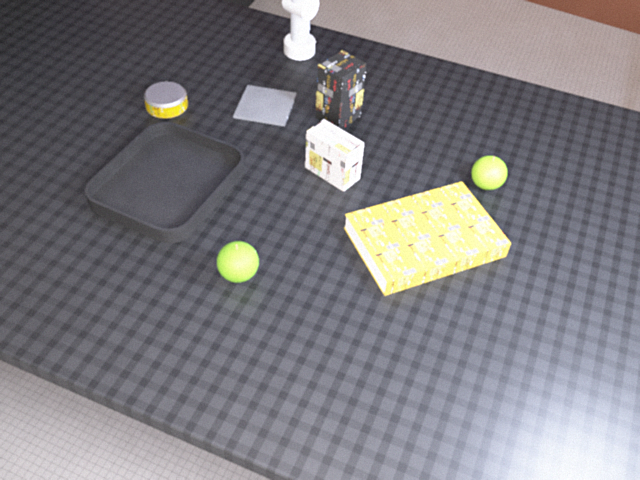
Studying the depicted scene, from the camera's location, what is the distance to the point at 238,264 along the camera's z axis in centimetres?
107.4

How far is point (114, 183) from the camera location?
49.36 inches

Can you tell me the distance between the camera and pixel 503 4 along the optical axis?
3546mm

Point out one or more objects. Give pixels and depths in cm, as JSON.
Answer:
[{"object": "box", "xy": [333, 155], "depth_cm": 122.9}, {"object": "book", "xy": [425, 237], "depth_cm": 115.5}]

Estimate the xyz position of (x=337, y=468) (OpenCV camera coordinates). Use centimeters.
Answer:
(2.3, 30.6, 91.5)

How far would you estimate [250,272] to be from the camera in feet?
3.568

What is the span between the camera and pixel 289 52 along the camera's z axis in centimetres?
153.7

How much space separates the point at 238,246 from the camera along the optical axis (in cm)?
108.8

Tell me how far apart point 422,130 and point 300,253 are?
1.373 ft

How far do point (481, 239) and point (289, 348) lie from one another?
380mm

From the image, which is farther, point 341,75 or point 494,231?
point 341,75

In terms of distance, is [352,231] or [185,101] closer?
[352,231]

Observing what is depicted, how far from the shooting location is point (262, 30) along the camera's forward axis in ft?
5.326

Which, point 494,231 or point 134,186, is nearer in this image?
point 494,231

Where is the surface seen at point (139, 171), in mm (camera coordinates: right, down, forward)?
(-338, -128, 1278)

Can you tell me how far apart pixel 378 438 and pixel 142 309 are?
41.6 centimetres

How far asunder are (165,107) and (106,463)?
1018mm

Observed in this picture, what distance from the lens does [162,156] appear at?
4.292ft
